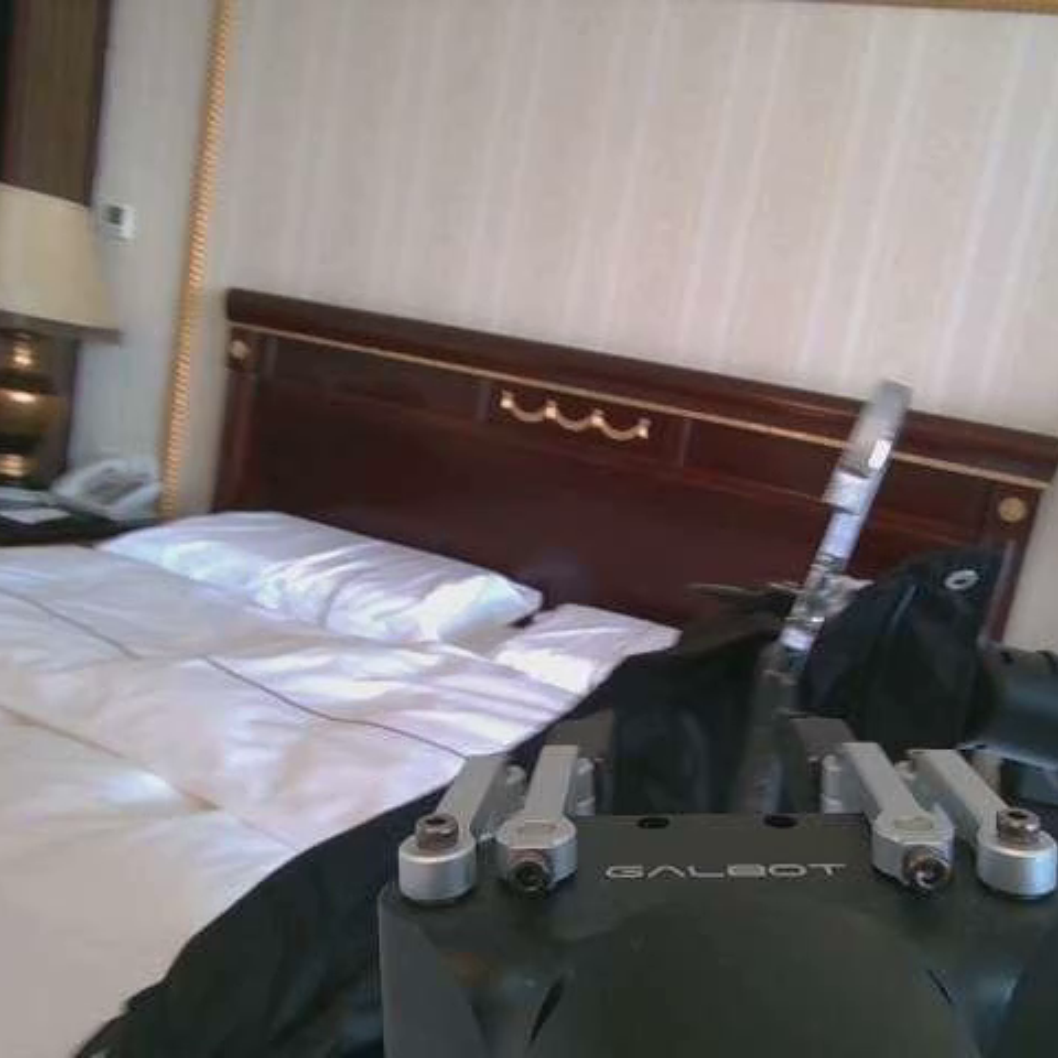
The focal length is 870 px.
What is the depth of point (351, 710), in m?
1.09
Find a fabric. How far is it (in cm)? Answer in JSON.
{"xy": [331, 578], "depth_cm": 172.7}
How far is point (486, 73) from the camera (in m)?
1.97
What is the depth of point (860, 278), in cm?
174.1
